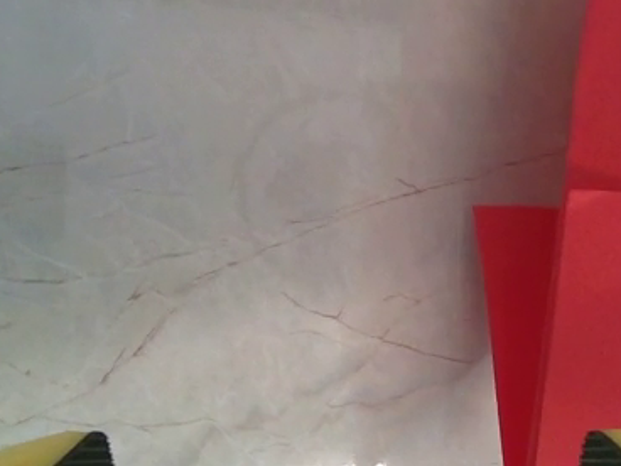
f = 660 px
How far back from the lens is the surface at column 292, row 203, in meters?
0.160 m, roughly.
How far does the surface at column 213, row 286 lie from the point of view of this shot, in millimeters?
Maybe 152 mm.
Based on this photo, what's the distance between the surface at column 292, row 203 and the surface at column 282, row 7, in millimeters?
Just about 46 mm.
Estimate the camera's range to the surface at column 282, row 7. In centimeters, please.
Maybe 15.6 cm.
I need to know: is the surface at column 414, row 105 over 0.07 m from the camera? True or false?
true
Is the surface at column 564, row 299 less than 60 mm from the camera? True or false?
false
